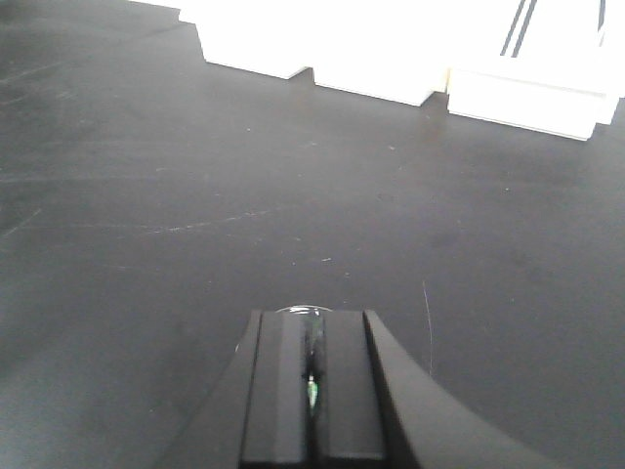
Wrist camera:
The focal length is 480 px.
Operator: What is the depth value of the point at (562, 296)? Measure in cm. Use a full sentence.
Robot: The z-distance from the camera to the point at (562, 296) is 27.8 centimetres.
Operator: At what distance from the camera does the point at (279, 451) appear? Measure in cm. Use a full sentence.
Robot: The point at (279, 451) appears at a camera distance of 7.4 centimetres.
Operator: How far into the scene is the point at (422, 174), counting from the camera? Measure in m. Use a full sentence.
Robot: From the lens, the point at (422, 174) is about 0.391 metres away.
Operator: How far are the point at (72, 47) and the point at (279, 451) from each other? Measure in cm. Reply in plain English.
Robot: Straight-line distance, the point at (72, 47) to the point at (279, 451): 73.0 centimetres.
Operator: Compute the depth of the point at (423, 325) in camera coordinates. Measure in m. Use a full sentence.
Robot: The z-distance from the camera to the point at (423, 325) is 0.260 metres.
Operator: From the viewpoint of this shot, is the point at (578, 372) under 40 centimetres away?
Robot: Yes
